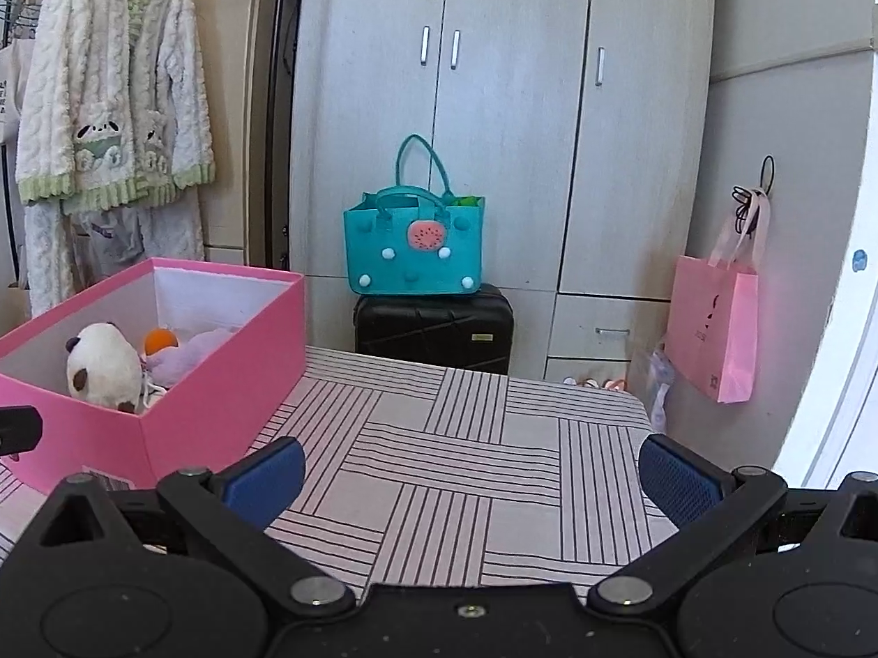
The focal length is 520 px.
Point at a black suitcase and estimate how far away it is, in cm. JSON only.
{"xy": [434, 328], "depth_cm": 112.0}
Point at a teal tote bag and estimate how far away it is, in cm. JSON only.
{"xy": [413, 245], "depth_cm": 108.3}
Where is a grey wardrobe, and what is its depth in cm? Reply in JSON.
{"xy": [513, 84], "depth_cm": 114.3}
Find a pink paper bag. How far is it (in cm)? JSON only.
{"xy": [715, 328], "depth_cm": 97.9}
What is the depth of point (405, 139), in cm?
118.1
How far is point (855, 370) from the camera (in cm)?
71.3
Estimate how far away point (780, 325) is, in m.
0.84
